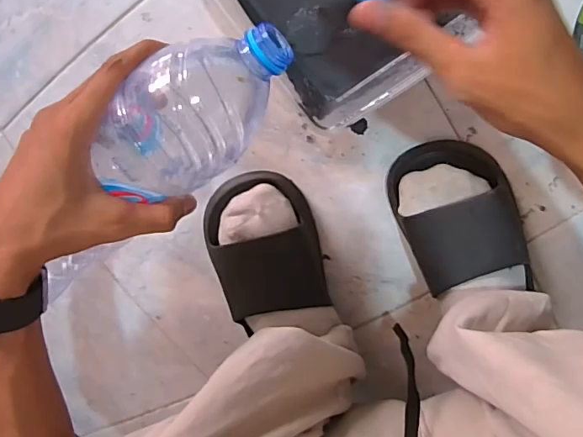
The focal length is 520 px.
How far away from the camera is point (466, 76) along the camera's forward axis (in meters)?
0.228

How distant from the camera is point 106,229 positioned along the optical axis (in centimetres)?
29.6

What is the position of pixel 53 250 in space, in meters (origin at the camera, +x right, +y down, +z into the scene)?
(-0.142, 0.020, 0.287)

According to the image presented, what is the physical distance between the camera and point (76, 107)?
28.3 cm

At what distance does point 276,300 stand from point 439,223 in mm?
170

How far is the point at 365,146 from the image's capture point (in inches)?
18.07

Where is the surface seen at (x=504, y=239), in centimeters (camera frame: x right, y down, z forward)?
(19.1, 2.1, 44.4)

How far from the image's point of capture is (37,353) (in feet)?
1.036

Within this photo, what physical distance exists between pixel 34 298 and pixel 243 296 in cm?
23.7

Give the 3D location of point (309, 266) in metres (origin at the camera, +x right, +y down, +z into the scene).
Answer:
(0.017, 0.045, 0.484)

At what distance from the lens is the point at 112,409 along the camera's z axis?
659 mm

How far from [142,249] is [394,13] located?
0.387 m

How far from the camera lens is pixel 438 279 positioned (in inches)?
18.06

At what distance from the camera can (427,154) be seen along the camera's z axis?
0.446 m

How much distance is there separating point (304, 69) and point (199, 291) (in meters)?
0.271

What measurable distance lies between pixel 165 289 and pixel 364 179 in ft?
0.825

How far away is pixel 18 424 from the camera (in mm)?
305
